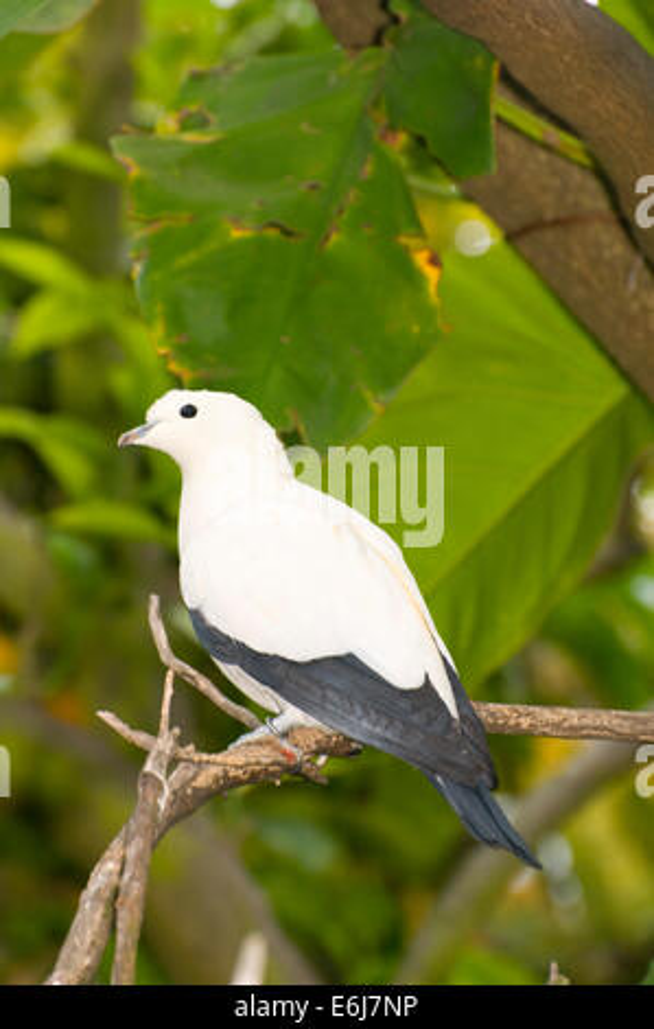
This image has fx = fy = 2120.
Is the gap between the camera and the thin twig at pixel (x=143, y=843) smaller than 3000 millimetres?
Yes.
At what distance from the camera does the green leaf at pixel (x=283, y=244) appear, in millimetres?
~1913 millimetres.
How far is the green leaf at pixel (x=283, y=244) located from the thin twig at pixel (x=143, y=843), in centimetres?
~83.1 centimetres.
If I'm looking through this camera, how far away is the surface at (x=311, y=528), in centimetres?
~133.8 centimetres.
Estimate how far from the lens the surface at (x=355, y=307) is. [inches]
~73.7 inches.
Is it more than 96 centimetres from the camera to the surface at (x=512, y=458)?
Yes.
